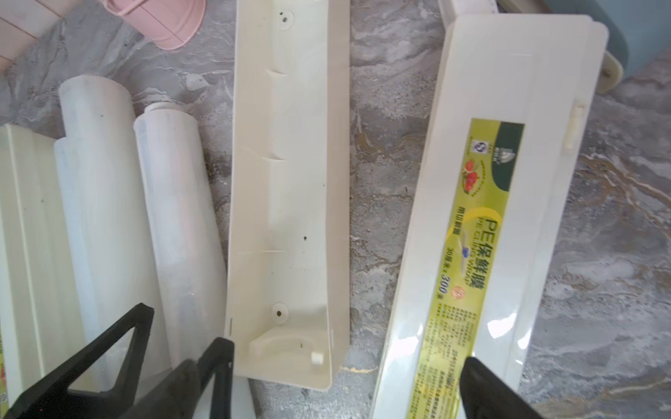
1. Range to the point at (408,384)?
Its depth is about 200 mm.
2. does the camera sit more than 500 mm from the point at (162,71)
Nope
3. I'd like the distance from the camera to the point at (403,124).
Depth: 259 mm.
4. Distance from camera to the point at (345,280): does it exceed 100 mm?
Yep
